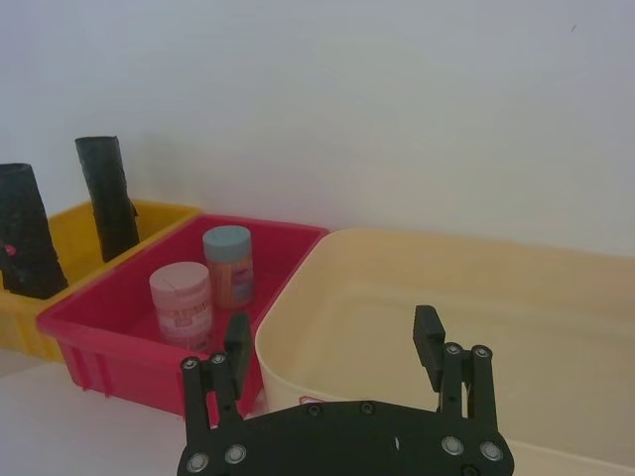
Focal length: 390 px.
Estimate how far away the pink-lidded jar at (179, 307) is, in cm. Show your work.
Actual size: about 4.3 cm
Endpoints: (157, 311), (210, 303)
Size in the image = sqrt((210 - 157)^2 + (311 - 303)^2) = 54 px
Distance = focal length * actual size / size in the image = 390 * 4.3 / 54 = 31.1 cm
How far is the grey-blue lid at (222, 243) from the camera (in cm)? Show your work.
Actual size: about 4.6 cm
Endpoints: (203, 243), (250, 243)
Size in the image = 250 - 203 = 47 px
Distance = focal length * actual size / size in the image = 390 * 4.6 / 47 = 38.2 cm
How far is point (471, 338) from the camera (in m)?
0.372
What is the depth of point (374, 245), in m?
0.435
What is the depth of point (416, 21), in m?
0.348
